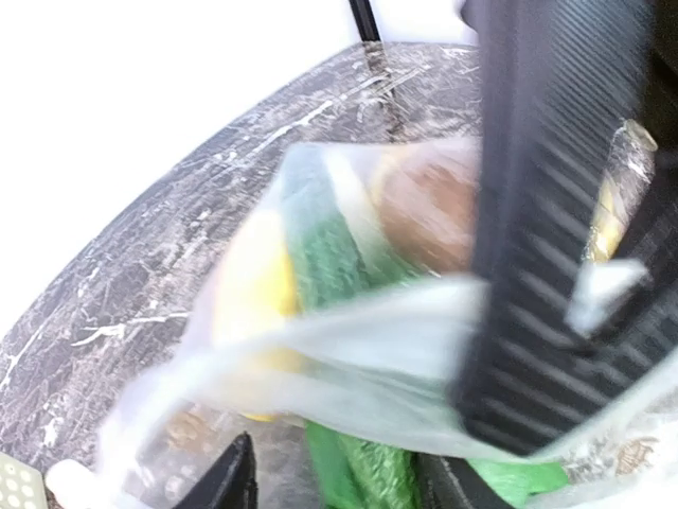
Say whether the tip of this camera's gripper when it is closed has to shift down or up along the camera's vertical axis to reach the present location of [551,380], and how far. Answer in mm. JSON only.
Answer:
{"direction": "up", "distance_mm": 40}

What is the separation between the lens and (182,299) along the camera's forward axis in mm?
282

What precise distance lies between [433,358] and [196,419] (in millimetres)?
209

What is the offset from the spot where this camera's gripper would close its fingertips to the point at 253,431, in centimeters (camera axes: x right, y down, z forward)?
(-4.6, 4.6, 9.7)

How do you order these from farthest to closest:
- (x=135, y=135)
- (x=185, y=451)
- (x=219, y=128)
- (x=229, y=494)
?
(x=219, y=128) → (x=135, y=135) → (x=185, y=451) → (x=229, y=494)

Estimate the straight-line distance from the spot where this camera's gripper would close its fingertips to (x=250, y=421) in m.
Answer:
0.12

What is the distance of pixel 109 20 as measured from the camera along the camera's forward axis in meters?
0.35

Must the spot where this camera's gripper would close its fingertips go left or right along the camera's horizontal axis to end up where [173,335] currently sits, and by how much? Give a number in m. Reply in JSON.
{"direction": "left", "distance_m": 0.123}

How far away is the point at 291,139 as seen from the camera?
402mm

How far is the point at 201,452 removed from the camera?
0.616 feet

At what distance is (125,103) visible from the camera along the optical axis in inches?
16.35

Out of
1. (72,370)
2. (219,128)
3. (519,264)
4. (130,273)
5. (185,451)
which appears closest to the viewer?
(519,264)

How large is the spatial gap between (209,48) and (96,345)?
0.44m

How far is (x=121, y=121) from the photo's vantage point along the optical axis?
0.42 metres

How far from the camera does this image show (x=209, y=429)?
197 millimetres

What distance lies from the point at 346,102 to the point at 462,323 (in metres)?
0.43

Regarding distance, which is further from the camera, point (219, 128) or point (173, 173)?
point (219, 128)

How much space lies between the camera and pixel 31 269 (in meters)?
0.39

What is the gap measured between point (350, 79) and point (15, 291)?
0.57 meters

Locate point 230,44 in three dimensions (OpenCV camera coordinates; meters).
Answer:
(-0.154, -0.328, 0.484)

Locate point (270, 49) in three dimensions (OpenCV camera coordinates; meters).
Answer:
(-0.098, -0.343, 0.533)

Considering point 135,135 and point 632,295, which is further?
point 135,135

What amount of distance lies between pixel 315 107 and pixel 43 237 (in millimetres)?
412

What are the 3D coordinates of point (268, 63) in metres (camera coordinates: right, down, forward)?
(-0.102, -0.319, 0.540)

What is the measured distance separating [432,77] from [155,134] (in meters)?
0.39

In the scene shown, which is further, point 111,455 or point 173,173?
point 173,173

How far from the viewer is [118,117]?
415 millimetres
